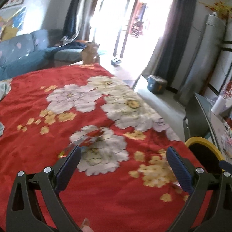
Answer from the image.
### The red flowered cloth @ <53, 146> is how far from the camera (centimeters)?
around 17.8 cm

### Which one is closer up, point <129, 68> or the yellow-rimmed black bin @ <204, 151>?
the yellow-rimmed black bin @ <204, 151>

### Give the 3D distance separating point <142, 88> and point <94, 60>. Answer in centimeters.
around 114.2 cm

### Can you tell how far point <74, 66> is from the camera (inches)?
around 20.0 in

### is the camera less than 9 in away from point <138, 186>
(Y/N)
Y

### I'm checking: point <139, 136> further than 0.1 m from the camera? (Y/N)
Y

